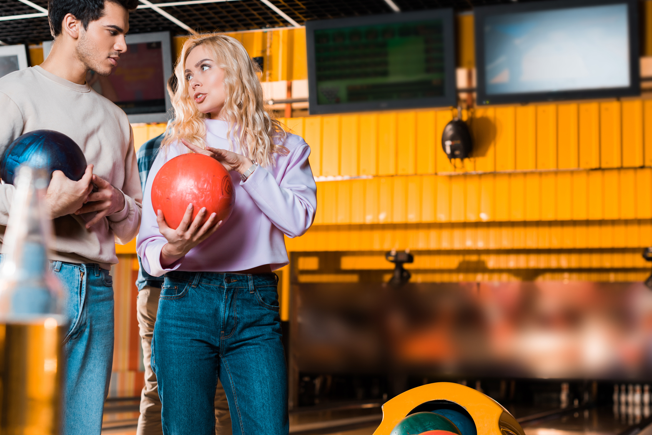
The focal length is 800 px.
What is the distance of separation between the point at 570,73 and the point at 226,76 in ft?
10.7

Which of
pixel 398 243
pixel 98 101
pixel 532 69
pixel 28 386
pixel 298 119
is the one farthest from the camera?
pixel 398 243

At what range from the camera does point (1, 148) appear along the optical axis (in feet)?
5.28

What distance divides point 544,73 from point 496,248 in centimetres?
373

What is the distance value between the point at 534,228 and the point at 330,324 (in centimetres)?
385

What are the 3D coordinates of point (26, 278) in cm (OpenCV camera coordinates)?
(-25, 5, 66)

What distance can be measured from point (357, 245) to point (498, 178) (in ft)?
10.2

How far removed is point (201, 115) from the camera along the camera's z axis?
6.34ft

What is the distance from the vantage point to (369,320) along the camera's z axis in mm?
10908

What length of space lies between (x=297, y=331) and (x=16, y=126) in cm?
916

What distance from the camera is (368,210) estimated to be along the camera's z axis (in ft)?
22.2

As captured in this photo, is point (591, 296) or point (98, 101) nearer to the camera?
point (98, 101)

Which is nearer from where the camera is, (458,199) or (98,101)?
(98,101)

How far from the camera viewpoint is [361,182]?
6.87m

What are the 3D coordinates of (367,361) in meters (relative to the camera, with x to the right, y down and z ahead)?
(0.57, 1.96, 10.95)

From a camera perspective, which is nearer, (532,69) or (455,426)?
(455,426)

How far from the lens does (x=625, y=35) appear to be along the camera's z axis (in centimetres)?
453

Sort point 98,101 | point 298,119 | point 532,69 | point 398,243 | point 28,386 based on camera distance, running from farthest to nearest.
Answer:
point 398,243 > point 298,119 > point 532,69 > point 98,101 > point 28,386

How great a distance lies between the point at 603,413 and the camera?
989cm

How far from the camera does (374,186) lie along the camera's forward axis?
22.2 feet

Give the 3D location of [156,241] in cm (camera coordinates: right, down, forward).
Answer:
(-38, 5, 177)

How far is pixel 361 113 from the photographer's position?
517 cm

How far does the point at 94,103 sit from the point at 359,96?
128 inches
